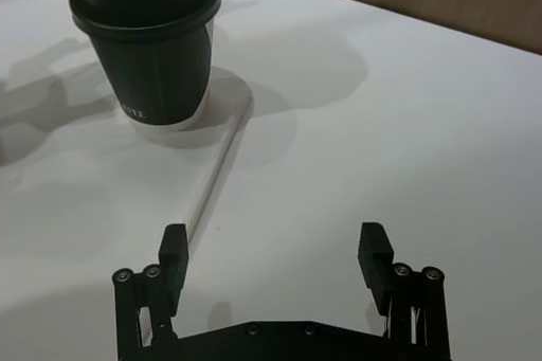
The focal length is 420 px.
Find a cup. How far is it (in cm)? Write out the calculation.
Pixel: (148, 43)
Edges: (75, 22), (211, 43)
Span in the image = √((211 - 75)² + (43 - 22)²) = 138 px
Real span ≈ 8.0 cm
Depth = focal length × real span / span in the image = 420 × 8.0 / 138 = 24.3 cm
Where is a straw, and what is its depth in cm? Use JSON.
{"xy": [216, 165], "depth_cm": 28.8}
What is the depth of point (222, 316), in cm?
22.4
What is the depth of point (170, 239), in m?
0.163
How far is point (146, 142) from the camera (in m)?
0.302
